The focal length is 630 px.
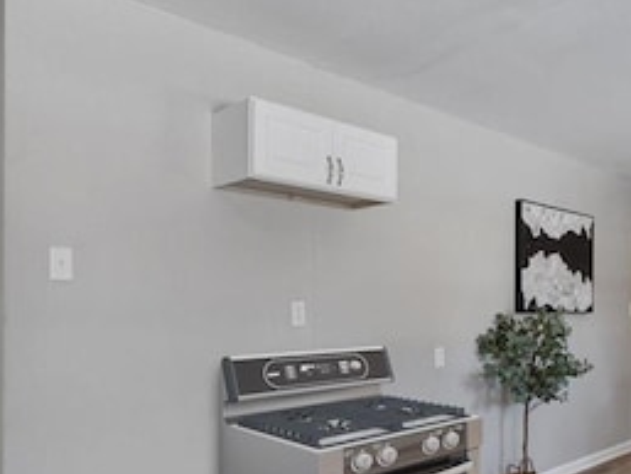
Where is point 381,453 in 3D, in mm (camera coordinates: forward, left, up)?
(2158, -244, -776)

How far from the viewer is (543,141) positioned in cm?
413

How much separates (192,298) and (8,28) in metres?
1.06

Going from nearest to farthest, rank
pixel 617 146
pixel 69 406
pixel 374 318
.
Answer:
pixel 69 406 → pixel 374 318 → pixel 617 146

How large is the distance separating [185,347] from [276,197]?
2.52ft

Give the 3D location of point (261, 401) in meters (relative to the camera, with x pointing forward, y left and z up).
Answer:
(2.68, 0.21, -0.71)

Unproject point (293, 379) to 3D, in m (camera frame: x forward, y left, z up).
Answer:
(2.74, 0.08, -0.63)

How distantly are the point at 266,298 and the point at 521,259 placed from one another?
198 centimetres

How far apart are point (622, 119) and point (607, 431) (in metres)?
2.52

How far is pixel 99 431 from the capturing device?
2.33m

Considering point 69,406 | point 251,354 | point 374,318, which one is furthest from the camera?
point 374,318

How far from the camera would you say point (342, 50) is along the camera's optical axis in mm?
2907

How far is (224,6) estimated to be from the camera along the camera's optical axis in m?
2.59

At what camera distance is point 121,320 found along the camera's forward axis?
243 centimetres

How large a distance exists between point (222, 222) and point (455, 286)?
5.08 feet

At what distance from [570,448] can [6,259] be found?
12.4 ft

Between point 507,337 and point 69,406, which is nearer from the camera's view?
point 69,406

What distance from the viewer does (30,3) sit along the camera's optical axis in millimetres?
2389

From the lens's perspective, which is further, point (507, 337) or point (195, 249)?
point (507, 337)

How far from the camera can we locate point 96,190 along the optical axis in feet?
8.01

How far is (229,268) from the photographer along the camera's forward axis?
2.72m

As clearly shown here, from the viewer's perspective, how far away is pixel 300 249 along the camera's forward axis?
2949 mm

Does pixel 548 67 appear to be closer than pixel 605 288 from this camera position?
Yes
